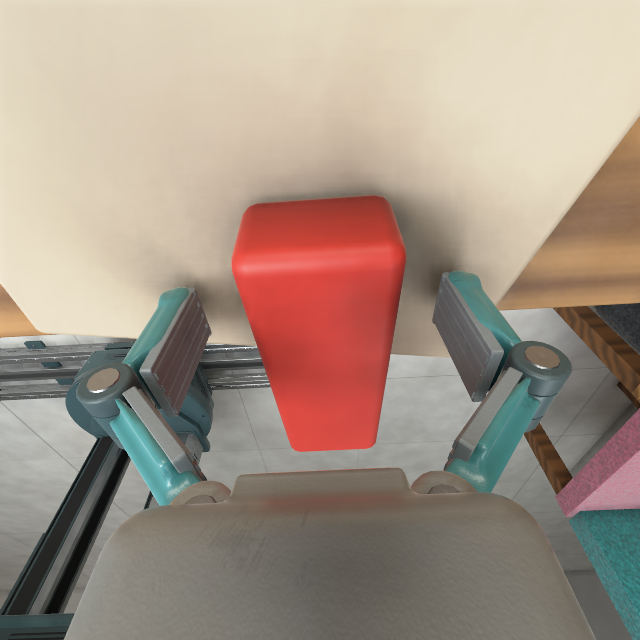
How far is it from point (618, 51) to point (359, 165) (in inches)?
2.71

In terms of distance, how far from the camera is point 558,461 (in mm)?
1084

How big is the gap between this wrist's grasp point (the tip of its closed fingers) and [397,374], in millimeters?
1220

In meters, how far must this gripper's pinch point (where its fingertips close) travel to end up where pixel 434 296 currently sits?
0.05

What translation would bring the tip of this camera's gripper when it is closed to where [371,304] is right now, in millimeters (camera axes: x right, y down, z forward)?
(16, 2, -38)

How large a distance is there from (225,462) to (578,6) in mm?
1925

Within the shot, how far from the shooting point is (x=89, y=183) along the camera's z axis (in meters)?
0.10

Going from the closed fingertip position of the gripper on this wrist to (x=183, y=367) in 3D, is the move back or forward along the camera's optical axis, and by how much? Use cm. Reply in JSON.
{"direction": "back", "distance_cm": 2.1}

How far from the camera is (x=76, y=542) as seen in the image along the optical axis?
86.7cm

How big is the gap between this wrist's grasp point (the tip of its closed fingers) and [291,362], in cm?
3.0

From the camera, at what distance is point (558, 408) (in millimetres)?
1461

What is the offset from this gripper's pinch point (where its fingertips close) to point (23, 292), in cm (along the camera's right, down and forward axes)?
(-12.5, -0.5, 0.1)

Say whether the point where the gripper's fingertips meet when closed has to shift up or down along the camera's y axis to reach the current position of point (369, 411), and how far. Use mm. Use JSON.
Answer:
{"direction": "down", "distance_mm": 49}

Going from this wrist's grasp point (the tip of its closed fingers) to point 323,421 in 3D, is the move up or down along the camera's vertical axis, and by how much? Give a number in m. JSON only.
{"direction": "down", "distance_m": 0.056}

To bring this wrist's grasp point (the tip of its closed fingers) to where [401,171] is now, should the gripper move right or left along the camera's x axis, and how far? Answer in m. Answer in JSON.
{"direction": "right", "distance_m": 0.026}

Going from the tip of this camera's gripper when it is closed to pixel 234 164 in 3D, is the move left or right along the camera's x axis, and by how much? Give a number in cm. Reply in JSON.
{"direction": "left", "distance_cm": 2.6}

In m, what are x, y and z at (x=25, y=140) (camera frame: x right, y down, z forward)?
(-0.085, -0.052, 0.094)

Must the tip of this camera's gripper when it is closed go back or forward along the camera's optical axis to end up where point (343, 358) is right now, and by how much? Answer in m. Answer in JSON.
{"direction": "back", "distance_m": 0.018}

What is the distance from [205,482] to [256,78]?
0.323 ft

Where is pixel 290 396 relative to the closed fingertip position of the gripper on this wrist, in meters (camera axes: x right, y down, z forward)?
(-0.012, 0.039, 0.002)
